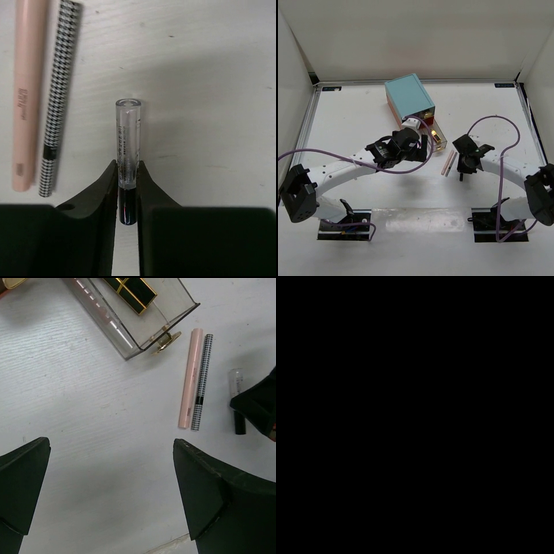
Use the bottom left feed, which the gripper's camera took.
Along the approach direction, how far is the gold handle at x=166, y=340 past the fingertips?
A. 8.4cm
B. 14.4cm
B.
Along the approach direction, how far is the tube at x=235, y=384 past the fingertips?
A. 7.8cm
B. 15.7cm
B.
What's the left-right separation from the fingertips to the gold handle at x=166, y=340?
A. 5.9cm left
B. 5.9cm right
B.
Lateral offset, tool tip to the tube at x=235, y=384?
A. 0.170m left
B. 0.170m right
B.
